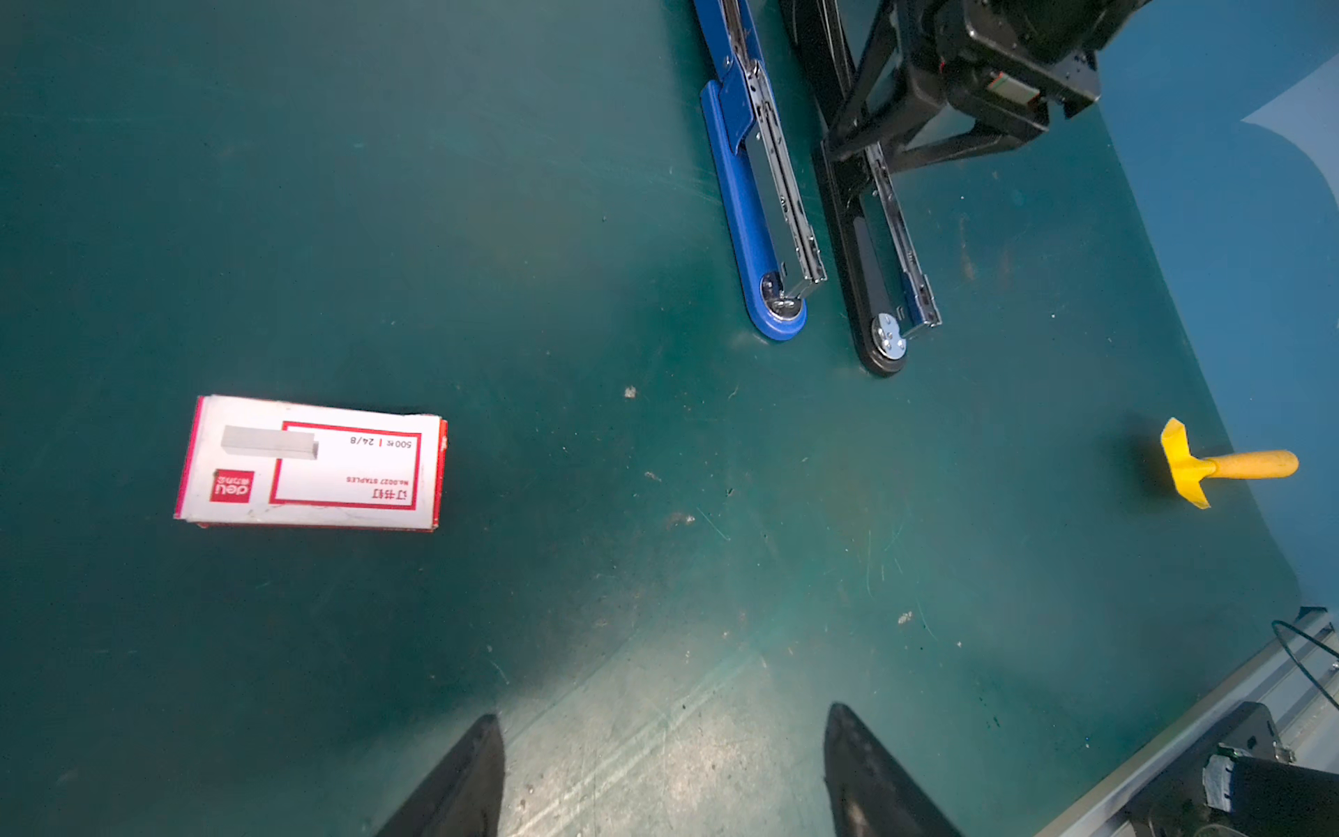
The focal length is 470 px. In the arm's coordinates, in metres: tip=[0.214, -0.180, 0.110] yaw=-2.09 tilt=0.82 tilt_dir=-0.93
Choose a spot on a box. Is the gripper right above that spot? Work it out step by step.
Box: at (286, 463)
Going straight down, the gripper lands at: (555, 656)
Error right in the image ≈ -0.093 m
Error up in the image ≈ 0.061 m
Image right, in the arm's axes = (cos(yaw), sin(yaw)) = (cos(-2.09), sin(-2.09)) = (-0.496, -0.868)
Image up, in the arm's axes = (-sin(yaw), cos(yaw)) = (0.868, -0.496)
Move = error right × image right + error up × image up = -0.093 × (-0.496, -0.868) + 0.061 × (0.868, -0.496) = (0.099, 0.050) m
Target = tip + move = (0.214, -0.180) + (0.099, 0.050) = (0.313, -0.130) m
Distance to move = √(0.099² + 0.050²) = 0.111 m
Lined up (within 0.02 m)? 0.111 ≥ 0.02, so no
